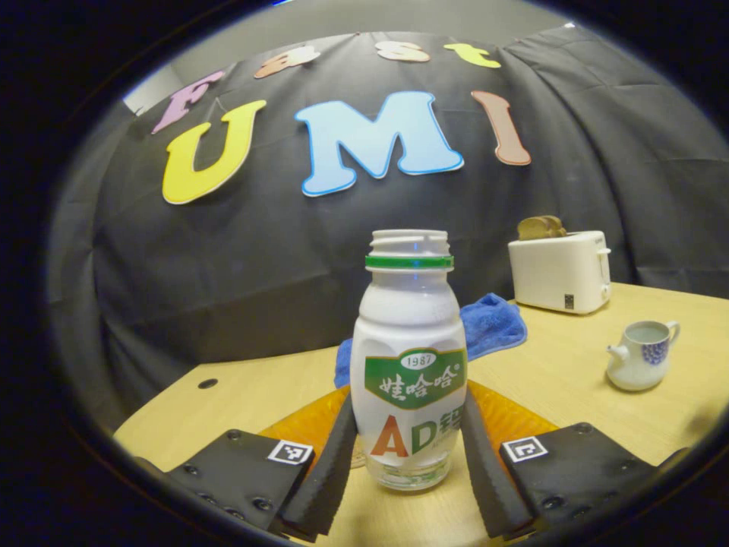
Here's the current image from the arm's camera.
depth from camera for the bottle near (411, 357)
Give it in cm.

8.6

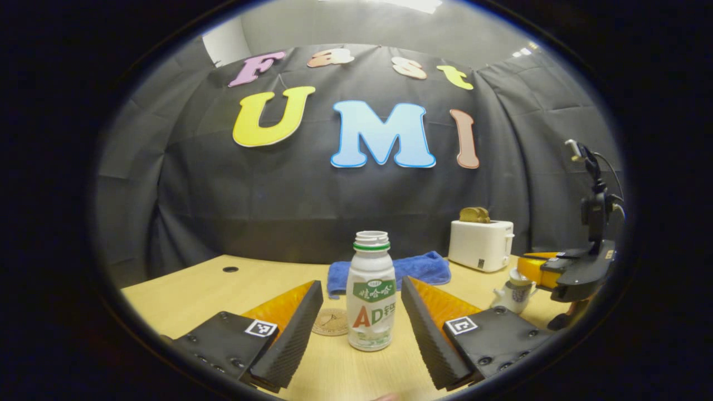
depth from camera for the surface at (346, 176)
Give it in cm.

58.5

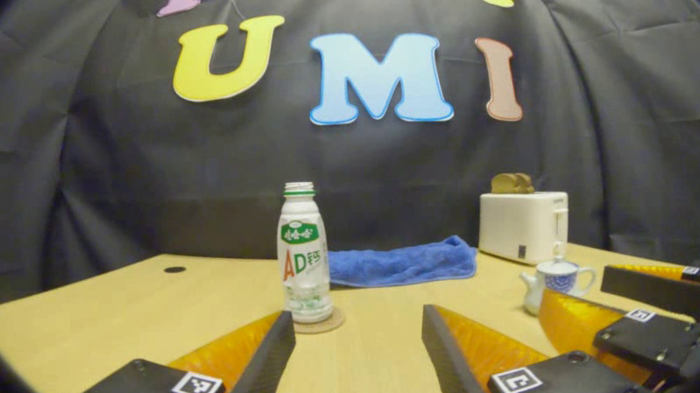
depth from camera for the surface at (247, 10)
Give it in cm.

66.8

